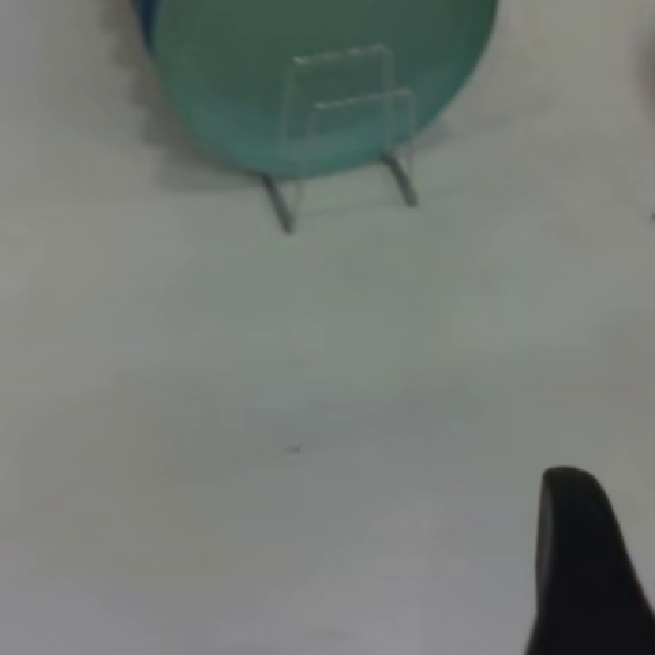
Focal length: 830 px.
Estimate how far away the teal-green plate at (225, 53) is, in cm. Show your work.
Physical size: about 18.2 cm
Edges: (165, 88), (460, 88)
Size in the image = 460 - 165 = 295 px
Depth = focal length * physical size / size in the image = 830 * 18.2 / 295 = 51.2 cm
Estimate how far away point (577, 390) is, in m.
0.495
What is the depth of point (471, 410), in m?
0.481
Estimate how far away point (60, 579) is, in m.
0.412
